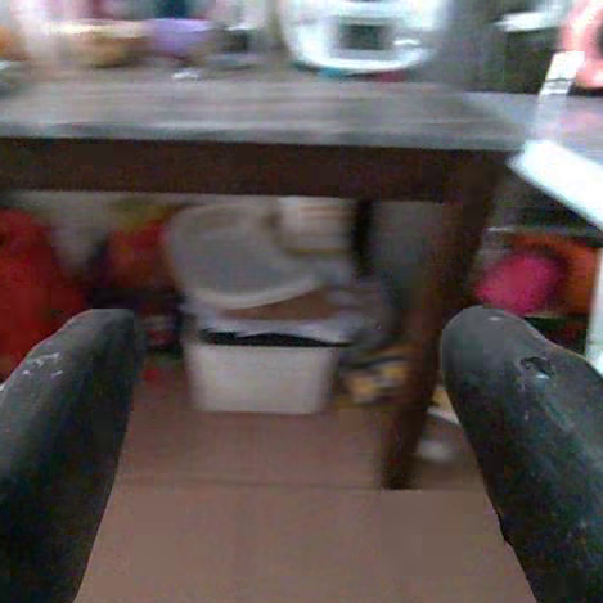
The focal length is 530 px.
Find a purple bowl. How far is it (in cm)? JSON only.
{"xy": [175, 37], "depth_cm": 97.2}
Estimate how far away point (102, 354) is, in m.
0.079
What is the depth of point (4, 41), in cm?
92.4
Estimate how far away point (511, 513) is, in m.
0.076
